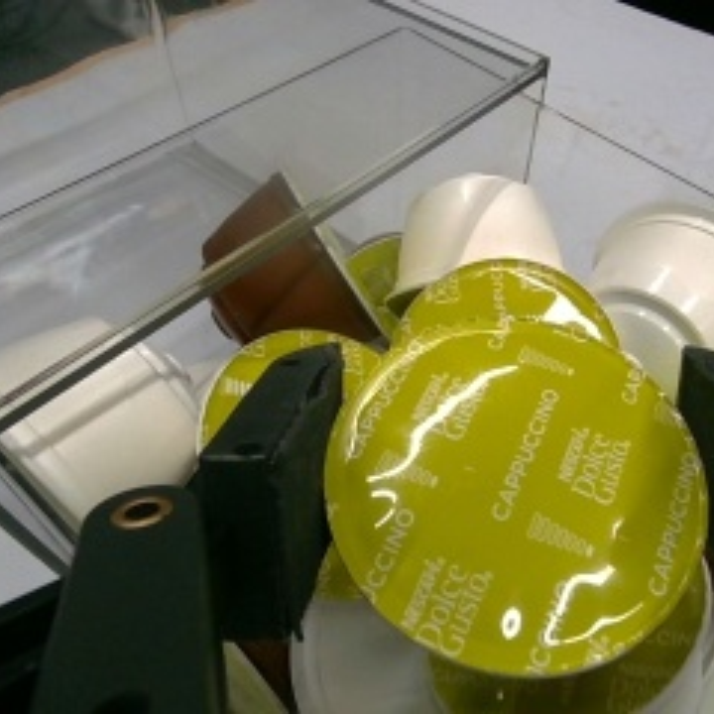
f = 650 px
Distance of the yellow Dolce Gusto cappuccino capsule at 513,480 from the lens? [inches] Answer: The depth is 3.5 in.
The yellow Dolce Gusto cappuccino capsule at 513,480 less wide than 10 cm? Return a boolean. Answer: True
